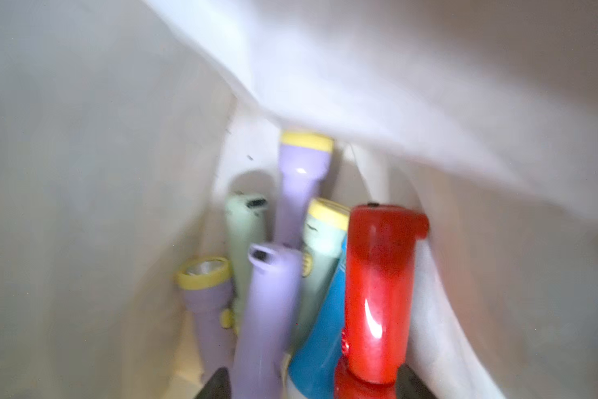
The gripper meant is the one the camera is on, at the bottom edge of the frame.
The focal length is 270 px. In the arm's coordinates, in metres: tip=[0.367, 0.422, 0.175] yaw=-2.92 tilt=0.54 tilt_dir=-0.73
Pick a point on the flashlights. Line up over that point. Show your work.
Flashlights: pixel (376, 301)
Spot straight below the gripper: (344, 313)
Offset right in the image ≈ 0.020 m
Offset up in the image ≈ 0.017 m
Image right, in the arm's axes = (cos(yaw), sin(yaw)) = (cos(-2.92), sin(-2.92)) = (-0.976, -0.220)
Image up, in the arm's axes = (-sin(yaw), cos(yaw)) = (0.220, -0.976)
Move = offset right · image right + offset up · image up = 0.020 · (-0.976, -0.220) + 0.017 · (0.220, -0.976) = (-0.016, -0.021) m
Goal = tip + move = (0.367, 0.422) + (-0.016, -0.021) = (0.351, 0.401) m
Length of the move = √((-0.016)² + (-0.021)²) = 0.026 m
Lined up already (within 0.02 m)? 0.026 ≥ 0.02, so no
